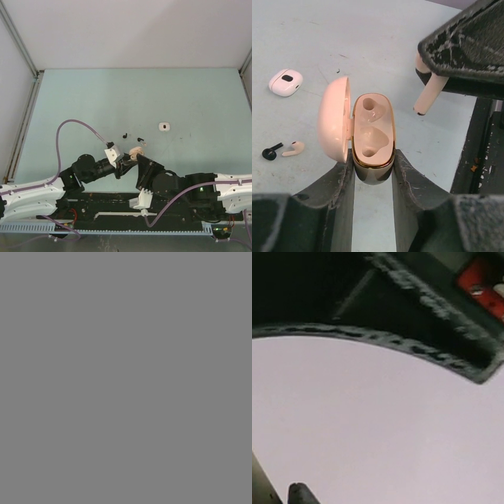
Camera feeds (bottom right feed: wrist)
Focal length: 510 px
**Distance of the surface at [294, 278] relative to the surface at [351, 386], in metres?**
0.70 metres

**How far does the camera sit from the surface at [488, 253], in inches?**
5 inches

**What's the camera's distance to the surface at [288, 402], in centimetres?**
79 centimetres

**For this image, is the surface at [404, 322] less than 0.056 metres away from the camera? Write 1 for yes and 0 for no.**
0

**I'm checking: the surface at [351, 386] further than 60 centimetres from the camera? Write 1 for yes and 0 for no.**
1

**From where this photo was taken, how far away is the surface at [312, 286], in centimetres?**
13 centimetres

